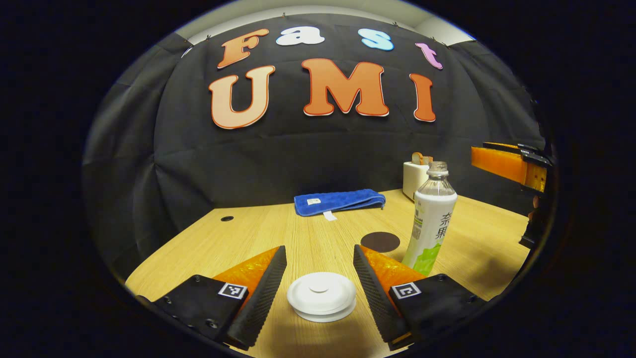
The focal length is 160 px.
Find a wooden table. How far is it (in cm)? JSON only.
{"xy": [248, 238], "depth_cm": 39.5}
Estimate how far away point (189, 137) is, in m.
0.493
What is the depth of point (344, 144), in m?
0.604
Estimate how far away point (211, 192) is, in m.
0.594
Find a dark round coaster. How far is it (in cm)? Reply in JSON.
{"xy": [380, 241], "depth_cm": 34.0}
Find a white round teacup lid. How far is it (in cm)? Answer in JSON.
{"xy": [322, 296], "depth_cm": 13.6}
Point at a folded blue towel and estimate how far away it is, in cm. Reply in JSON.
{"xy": [339, 201], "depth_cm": 60.3}
